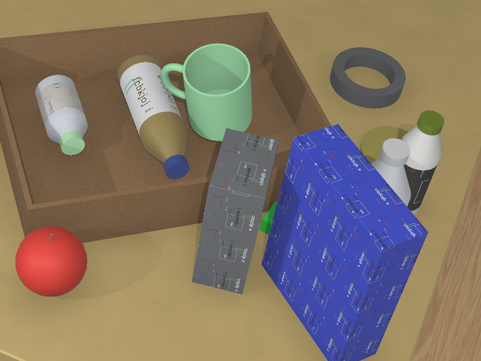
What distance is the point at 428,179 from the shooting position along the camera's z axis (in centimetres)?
123.9

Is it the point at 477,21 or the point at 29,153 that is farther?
the point at 477,21

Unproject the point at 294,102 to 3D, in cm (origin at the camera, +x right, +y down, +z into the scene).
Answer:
(7.4, -10.7, 136.4)

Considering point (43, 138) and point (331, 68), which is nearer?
point (43, 138)

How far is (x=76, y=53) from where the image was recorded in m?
1.35

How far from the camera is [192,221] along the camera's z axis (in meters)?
1.22

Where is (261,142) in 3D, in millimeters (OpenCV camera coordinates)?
(23, -42, 1101)

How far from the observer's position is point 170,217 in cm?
120.4

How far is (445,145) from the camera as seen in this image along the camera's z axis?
139.5cm

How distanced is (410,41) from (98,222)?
25.00 inches

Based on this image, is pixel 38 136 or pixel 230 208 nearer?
pixel 230 208

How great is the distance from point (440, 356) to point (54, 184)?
109.3cm

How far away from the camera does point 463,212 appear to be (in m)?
2.34

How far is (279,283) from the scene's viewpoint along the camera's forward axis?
117.2 centimetres

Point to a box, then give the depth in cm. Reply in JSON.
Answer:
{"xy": [340, 244], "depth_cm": 102.1}

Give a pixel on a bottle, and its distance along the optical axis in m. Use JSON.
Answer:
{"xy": [155, 113], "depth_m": 1.266}

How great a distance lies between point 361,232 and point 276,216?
170 millimetres

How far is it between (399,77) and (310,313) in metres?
0.46

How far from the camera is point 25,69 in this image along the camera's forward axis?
134.5 centimetres
